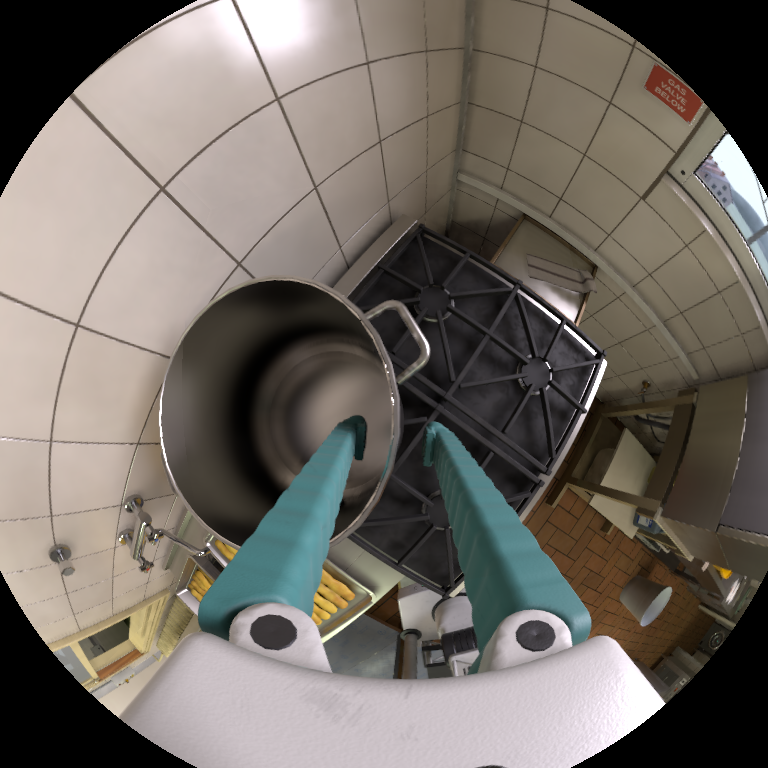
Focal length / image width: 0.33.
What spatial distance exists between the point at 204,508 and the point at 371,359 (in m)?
0.389

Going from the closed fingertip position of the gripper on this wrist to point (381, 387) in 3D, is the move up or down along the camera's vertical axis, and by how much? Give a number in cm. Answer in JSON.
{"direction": "up", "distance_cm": 5.8}

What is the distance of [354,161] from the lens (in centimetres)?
38.2

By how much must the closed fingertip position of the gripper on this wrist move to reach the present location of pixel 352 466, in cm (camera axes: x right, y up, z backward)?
(-7.8, -10.7, -22.0)

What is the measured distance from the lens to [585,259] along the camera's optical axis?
652mm

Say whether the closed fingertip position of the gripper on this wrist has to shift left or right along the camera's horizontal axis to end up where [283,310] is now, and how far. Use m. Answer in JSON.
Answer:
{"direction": "left", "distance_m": 0.157}

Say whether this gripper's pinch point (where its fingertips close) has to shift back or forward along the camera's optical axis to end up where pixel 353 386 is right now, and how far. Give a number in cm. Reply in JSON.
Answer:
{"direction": "forward", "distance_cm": 24.6}

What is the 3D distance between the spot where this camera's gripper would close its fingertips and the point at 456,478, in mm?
154

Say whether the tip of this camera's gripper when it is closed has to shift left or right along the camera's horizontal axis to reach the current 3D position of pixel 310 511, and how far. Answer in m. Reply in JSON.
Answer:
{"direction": "left", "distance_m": 0.041}

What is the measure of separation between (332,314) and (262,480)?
0.320 metres

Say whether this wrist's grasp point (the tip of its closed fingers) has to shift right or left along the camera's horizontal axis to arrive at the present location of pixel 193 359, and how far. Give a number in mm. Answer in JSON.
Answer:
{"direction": "left", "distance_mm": 284}

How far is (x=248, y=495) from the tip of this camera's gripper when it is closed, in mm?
256

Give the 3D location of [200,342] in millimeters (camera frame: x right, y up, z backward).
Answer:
(-257, 58, -293)

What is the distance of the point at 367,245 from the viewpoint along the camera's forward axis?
25.64 inches

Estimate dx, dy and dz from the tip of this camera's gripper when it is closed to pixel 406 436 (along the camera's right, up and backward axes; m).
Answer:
(0.038, -0.051, -0.267)

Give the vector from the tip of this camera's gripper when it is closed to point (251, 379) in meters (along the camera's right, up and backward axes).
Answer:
(-0.269, 0.074, -0.157)

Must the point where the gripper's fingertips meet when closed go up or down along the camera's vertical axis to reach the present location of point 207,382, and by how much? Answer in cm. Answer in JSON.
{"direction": "up", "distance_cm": 6.8}

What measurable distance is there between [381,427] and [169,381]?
0.396 metres

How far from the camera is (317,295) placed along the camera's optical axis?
0.276 m

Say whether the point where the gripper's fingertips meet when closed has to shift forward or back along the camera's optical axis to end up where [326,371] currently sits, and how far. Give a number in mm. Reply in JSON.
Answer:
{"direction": "forward", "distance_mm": 257}
